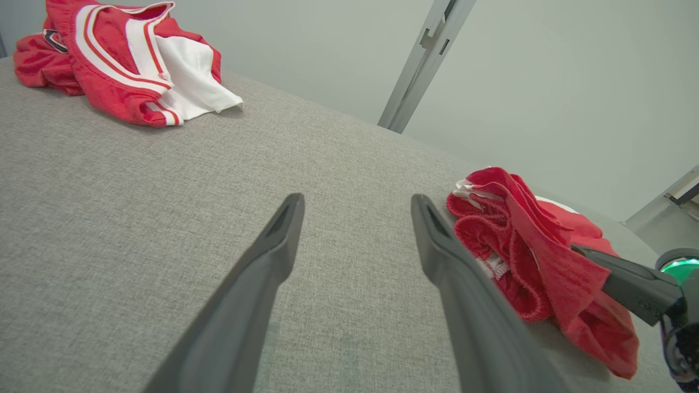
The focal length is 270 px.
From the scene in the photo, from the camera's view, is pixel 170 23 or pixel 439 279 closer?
pixel 439 279

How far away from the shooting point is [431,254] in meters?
0.081

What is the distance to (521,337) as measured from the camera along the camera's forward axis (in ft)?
0.182

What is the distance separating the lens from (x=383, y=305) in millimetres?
182

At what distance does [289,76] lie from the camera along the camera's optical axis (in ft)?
2.147

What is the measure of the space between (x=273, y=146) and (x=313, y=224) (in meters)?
0.102

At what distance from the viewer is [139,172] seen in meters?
0.191

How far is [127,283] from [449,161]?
396mm

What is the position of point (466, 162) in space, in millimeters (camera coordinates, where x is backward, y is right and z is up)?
(-443, 195, 43)

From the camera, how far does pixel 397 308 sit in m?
0.184

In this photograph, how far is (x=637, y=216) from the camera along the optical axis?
0.913 meters

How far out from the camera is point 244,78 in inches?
15.14

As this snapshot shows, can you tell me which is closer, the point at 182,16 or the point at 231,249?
the point at 231,249

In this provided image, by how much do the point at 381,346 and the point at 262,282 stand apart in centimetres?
12.6

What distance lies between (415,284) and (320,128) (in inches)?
8.45

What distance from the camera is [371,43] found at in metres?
0.606

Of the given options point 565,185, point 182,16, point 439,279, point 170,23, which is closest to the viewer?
point 439,279

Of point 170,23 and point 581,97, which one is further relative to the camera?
point 581,97

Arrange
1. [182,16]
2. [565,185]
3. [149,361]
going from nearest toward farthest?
1. [149,361]
2. [182,16]
3. [565,185]

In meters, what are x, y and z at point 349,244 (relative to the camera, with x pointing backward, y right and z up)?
(-0.209, 0.000, -0.044)

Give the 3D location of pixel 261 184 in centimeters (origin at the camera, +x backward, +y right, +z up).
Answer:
(-22.3, -7.4, 0.3)

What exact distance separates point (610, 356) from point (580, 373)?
0.091 ft

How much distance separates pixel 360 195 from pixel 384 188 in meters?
0.035
